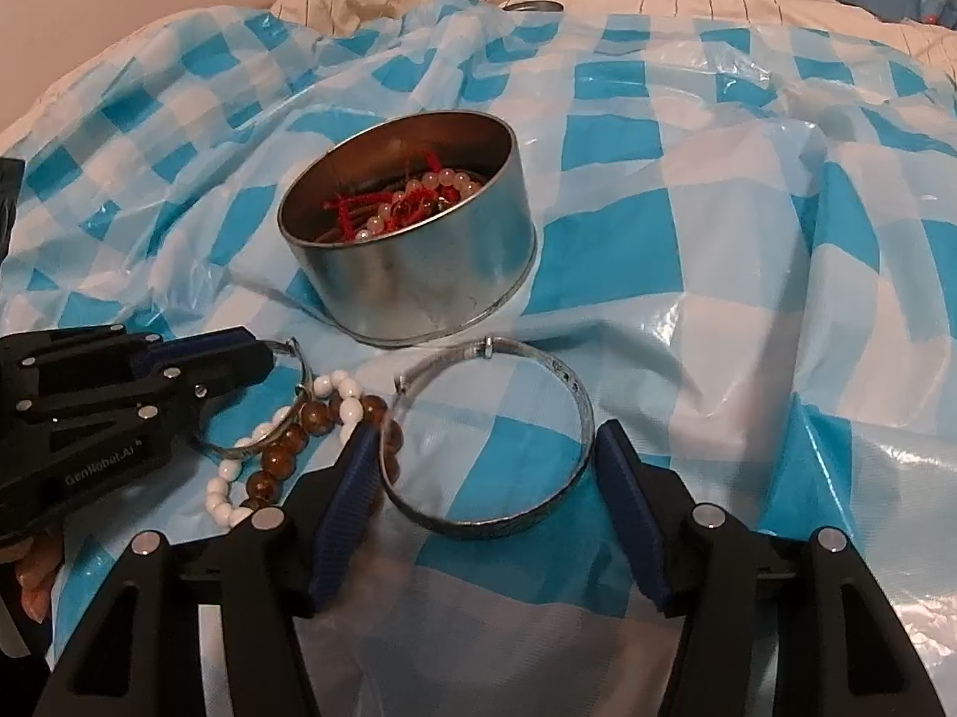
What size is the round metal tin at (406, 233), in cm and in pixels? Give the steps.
Actual size ≈ 8.3 cm
Edge pixels: (306, 274), (524, 186)
Size in the image = √((524 - 306)² + (274 - 186)²) = 235 px
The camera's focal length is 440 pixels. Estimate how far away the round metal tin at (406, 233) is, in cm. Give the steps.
Distance = focal length × actual size / size in the image = 440 × 8.3 / 235 = 15.5 cm
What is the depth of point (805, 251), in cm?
13.1
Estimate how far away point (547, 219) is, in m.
0.190
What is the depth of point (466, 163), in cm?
19.4
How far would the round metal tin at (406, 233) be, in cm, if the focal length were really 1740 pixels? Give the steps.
Distance = focal length × actual size / size in the image = 1740 × 8.3 / 235 = 61.5 cm
